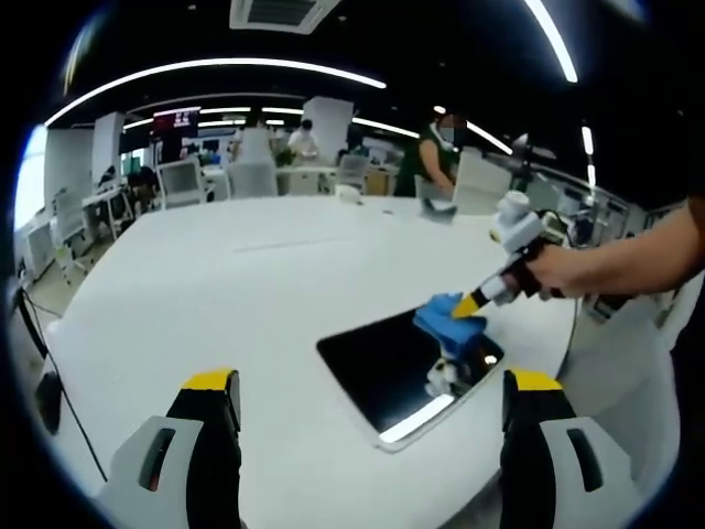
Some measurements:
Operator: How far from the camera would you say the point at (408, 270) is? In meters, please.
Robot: Roughly 0.503 meters.
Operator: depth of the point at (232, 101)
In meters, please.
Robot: Roughly 3.674 meters.
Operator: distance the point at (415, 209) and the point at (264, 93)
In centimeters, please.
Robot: Roughly 506.8 centimeters.
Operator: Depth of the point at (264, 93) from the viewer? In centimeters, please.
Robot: Roughly 373.0 centimeters.
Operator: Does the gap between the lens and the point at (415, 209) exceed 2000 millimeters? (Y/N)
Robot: N.
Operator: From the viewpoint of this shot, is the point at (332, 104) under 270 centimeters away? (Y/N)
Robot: N.
